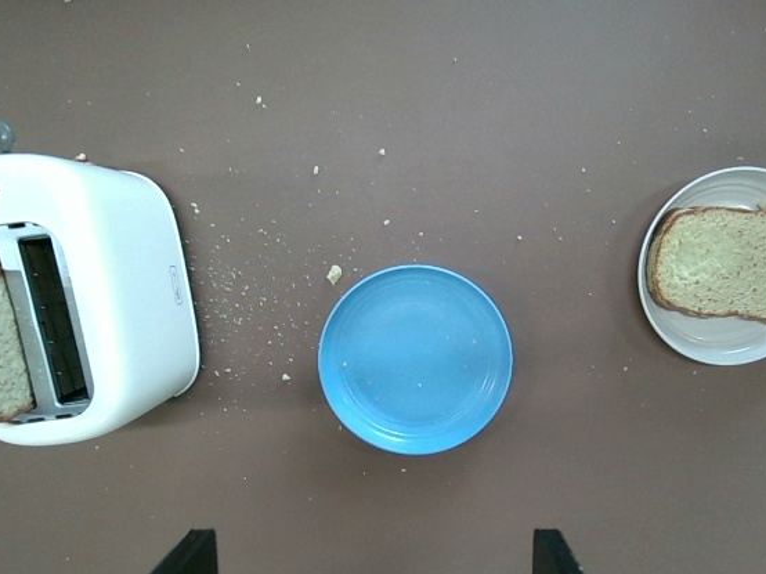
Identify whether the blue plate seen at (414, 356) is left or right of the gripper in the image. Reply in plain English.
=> The blue plate? right.
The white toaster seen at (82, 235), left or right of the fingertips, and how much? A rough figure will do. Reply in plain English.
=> Looks like 23 centimeters to the left.
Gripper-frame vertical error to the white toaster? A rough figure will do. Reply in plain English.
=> 12 centimeters up relative to the gripper axis.
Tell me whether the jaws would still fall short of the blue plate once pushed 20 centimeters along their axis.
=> yes
